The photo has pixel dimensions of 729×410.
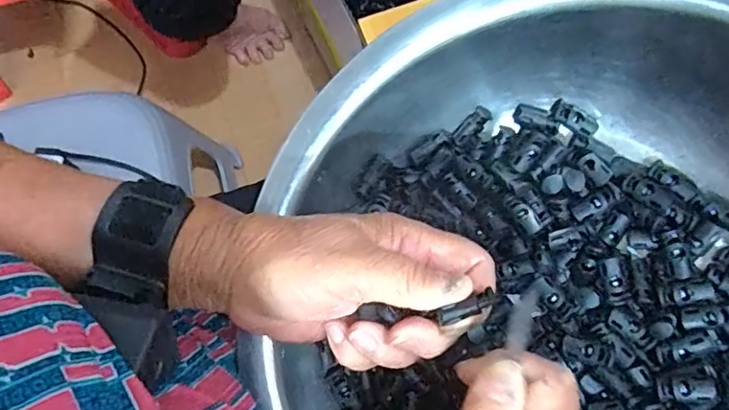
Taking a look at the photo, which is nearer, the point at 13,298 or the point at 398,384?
the point at 13,298

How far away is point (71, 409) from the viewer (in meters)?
0.18

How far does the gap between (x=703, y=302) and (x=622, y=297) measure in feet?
0.13

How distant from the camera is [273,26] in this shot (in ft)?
3.15

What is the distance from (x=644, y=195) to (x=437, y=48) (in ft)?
0.47

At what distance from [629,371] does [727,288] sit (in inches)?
2.73

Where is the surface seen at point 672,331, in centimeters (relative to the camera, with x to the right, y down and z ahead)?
(16.7, 6.9, 29.7)

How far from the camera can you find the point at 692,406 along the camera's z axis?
286mm

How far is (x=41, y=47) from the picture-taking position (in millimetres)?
957

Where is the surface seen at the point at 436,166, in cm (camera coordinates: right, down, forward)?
(4.5, -2.4, 34.1)

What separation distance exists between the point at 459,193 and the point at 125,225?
0.642 feet

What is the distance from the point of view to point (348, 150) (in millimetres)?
321

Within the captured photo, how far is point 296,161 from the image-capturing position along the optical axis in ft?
1.01

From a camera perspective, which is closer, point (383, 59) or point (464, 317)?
point (464, 317)

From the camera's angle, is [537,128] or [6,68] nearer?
[537,128]

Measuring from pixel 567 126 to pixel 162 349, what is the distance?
25.6cm

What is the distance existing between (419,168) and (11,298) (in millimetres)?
227

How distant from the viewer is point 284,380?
320 mm

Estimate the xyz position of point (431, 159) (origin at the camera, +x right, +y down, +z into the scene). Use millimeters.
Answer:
(42, -29, 345)

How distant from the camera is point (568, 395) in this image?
0.22 meters

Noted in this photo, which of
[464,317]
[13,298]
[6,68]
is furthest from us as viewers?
[6,68]

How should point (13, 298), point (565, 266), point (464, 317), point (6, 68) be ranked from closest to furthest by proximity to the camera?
point (13, 298) < point (464, 317) < point (565, 266) < point (6, 68)

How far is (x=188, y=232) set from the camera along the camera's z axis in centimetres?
24.9
